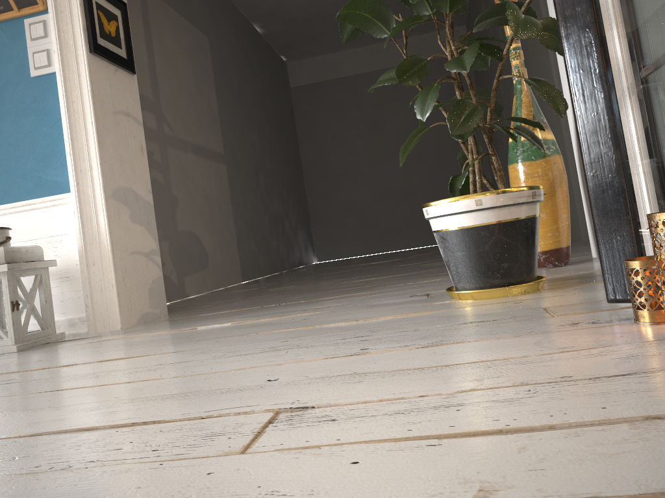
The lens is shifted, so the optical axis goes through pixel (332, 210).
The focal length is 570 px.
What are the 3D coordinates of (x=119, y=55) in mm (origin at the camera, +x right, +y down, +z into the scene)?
(-991, -720, 2678)

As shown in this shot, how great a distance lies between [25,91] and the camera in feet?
8.19

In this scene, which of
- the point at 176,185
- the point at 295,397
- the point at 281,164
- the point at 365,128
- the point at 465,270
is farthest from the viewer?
the point at 365,128

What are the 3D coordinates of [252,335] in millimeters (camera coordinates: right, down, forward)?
(-220, 349, 1590)

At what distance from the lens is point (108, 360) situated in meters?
1.52

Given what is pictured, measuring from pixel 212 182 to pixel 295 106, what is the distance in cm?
392

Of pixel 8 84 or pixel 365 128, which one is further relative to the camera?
pixel 365 128

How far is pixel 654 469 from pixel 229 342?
3.93 ft

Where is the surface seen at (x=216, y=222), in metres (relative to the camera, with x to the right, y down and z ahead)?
(-0.96, 0.11, 4.77)

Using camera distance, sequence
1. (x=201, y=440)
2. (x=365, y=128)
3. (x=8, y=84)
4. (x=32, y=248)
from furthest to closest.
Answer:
1. (x=365, y=128)
2. (x=8, y=84)
3. (x=32, y=248)
4. (x=201, y=440)

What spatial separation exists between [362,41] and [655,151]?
7.41m

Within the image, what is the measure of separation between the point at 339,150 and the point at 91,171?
6101 millimetres

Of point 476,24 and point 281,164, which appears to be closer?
point 476,24

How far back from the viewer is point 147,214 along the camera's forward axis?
2.72 m

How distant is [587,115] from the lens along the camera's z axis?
3.86ft

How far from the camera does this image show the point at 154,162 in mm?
3834

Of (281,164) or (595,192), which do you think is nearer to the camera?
(595,192)

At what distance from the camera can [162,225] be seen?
3.80 m

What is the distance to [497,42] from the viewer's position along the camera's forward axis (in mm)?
5601

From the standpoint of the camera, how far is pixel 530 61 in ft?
13.9

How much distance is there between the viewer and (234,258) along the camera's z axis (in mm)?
5038

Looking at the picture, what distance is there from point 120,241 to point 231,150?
121 inches

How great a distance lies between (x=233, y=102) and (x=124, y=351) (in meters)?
4.35
